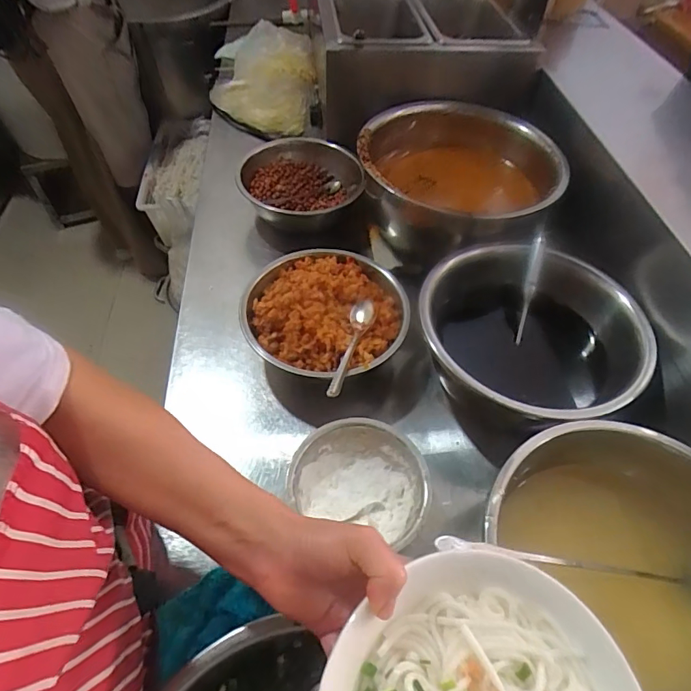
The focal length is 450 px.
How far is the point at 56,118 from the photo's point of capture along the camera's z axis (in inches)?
52.95

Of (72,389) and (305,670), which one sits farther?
(305,670)

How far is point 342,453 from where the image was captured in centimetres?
53.5

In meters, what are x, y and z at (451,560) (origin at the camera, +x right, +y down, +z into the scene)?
(0.070, 0.142, 0.298)

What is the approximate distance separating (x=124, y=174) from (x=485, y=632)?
1.504 m

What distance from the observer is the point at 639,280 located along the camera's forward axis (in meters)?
0.629

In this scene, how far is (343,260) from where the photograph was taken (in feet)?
2.138

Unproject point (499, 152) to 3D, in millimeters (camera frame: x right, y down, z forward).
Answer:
(260, -326, 764)

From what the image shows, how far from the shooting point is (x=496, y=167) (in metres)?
0.782

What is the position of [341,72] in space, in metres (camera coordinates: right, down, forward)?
(-0.008, -0.538, 0.896)

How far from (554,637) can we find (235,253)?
0.677 metres

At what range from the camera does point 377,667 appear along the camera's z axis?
0.911ft

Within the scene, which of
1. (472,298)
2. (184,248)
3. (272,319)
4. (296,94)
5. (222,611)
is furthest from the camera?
(184,248)

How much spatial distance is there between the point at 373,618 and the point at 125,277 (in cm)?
188.4

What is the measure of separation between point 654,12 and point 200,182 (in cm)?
158.5

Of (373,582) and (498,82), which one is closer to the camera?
(373,582)

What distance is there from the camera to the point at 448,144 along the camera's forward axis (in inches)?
32.19

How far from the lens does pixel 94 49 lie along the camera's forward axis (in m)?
1.101

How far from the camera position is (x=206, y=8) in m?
0.981

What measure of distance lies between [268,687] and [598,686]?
243 mm

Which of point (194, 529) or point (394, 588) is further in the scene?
point (194, 529)

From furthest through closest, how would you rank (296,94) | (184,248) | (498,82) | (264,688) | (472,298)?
1. (184,248)
2. (296,94)
3. (498,82)
4. (472,298)
5. (264,688)

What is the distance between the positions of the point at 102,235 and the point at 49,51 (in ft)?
2.646
